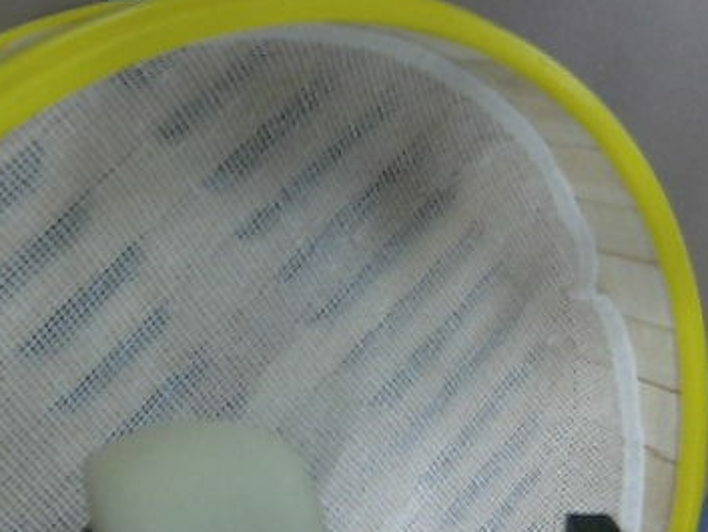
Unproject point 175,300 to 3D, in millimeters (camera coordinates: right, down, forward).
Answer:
(-37, 7, 190)

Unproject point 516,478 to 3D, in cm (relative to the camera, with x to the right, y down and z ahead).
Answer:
(4.1, 5.5, 24.6)

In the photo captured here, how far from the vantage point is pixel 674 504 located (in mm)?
238

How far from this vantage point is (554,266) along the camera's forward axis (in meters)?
0.233

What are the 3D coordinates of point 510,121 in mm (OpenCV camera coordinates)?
(35, -32, 210)

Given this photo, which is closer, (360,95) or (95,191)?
(95,191)

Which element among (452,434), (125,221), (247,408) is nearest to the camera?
(125,221)

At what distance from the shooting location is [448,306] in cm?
22.6

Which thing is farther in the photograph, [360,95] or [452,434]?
[452,434]

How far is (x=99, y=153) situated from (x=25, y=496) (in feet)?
0.226

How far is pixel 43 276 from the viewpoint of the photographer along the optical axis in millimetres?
173

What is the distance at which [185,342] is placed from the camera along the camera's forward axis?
19.3 cm

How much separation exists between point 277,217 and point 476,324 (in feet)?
0.202

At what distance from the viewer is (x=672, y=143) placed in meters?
0.304

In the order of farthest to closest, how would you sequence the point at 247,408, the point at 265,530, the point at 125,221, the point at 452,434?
the point at 452,434 → the point at 247,408 → the point at 125,221 → the point at 265,530

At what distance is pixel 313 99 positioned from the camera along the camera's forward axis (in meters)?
0.194

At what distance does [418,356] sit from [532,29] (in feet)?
0.332

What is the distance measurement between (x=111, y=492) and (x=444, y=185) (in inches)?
4.03

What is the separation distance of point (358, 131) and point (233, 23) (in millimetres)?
61

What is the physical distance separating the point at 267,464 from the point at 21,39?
95mm

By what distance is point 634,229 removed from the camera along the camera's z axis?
220mm

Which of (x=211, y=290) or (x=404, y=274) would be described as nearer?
(x=211, y=290)

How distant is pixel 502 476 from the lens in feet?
0.803
